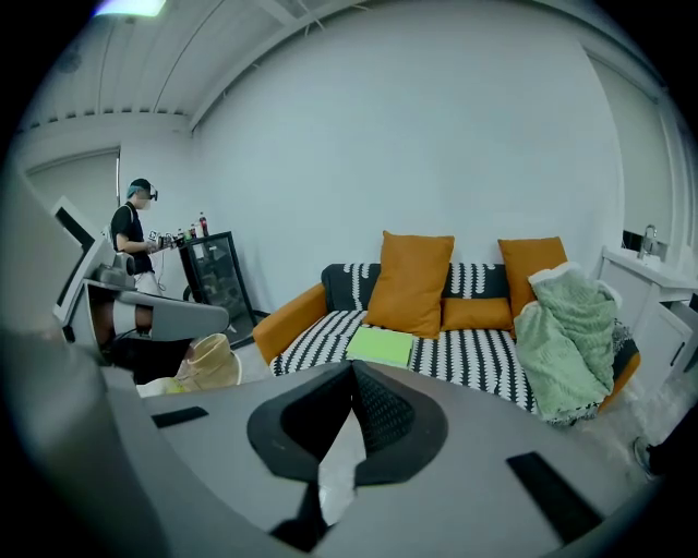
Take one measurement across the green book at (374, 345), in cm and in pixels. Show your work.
True size ≈ 24.3 cm
Endpoints: (351, 341), (410, 353)
Size in pixels = √((410 − 351)² + (353 − 341)²) = 60 px
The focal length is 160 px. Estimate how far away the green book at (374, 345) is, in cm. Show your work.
Distance from the camera = focal length × true size / size in pixels = 160 × 24.3 / 60 = 64.8 cm
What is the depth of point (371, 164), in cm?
82.9
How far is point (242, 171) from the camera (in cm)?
120.1
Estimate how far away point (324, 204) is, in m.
1.030
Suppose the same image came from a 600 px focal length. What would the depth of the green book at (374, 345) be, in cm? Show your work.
Distance from the camera = focal length × true size / size in pixels = 600 × 24.3 / 60 = 243.0 cm
